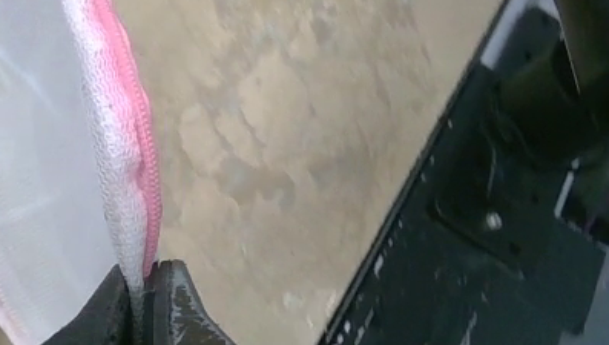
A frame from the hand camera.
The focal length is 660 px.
Q: At what distance from the camera does point [572, 226] appear in centimetres? No need to be exact. Answer in JSON.
A: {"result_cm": 44}
Q: At what distance from the camera does point [496, 62] appear in centimetres? No need to be exact. Answer in JSON.
A: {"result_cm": 48}
Q: At what distance from the camera does point [100, 112] appear in centimetres? No need to be exact. Answer in JSON.
A: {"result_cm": 12}
Q: At what distance from the camera does point [431, 71] appear in centimetres? No need to be exact. Answer in JSON.
A: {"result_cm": 47}
Q: At what distance from the camera does point [207, 293] appear in centimetres? No need to be exact. Answer in JSON.
A: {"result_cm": 34}
Q: At what distance from the camera does point [34, 49] appear in centimetres? No need to be exact. Answer in JSON.
A: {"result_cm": 15}
